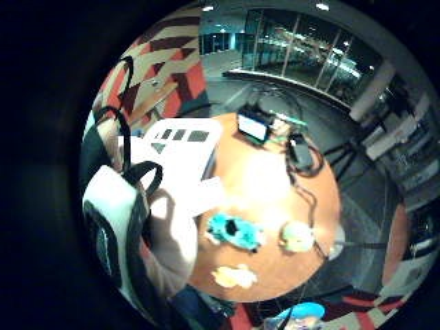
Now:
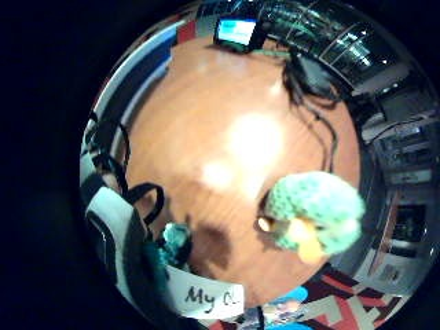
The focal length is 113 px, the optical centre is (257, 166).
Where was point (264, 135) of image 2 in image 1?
[275, 209]
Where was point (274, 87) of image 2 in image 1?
[279, 175]
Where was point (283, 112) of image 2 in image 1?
[284, 192]
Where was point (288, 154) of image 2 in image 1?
[287, 216]
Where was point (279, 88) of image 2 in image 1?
[282, 175]
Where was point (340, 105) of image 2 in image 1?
[325, 167]
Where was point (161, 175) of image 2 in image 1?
hidden
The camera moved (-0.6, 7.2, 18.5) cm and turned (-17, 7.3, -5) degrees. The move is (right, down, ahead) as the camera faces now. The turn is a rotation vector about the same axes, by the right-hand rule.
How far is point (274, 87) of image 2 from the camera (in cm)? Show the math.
Match in image 1: (279, 175)
Lens distortion: too large to triangulate
Estimated depth ~ 17.2 cm
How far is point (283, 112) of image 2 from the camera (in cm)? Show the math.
Match in image 1: (284, 192)
Lens distortion: too large to triangulate
Estimated depth ~ 16.5 cm
